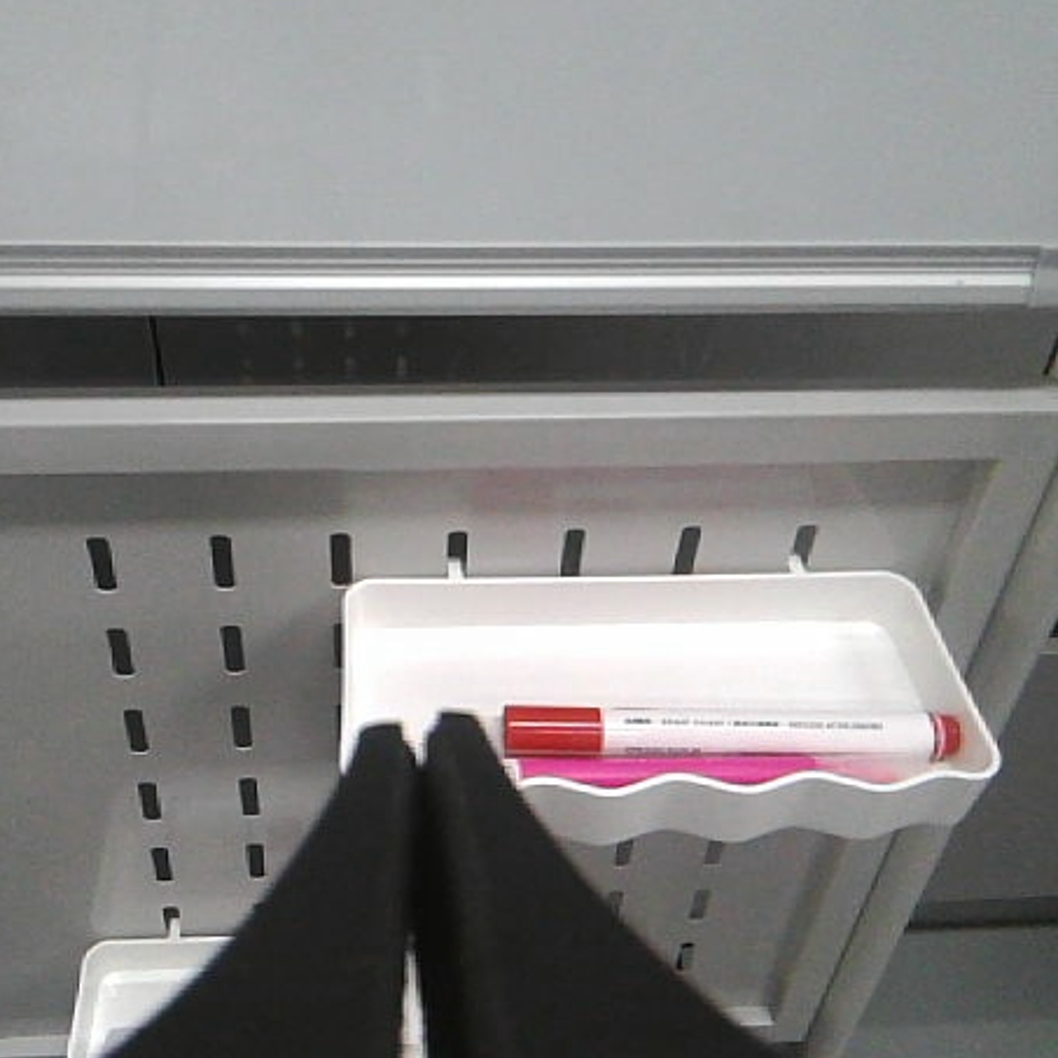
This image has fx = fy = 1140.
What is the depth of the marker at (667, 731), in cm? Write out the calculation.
True size ≈ 13.9 cm
Edge pixels: (505, 730), (960, 735)
Apparent size = √((960 − 505)² + (735 − 730)²) = 455 px
Distance = focal length × true size / apparent size = 1140 × 13.9 / 455 = 34.8 cm
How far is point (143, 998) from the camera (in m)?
0.494
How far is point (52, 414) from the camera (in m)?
0.334
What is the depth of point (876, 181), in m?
0.310
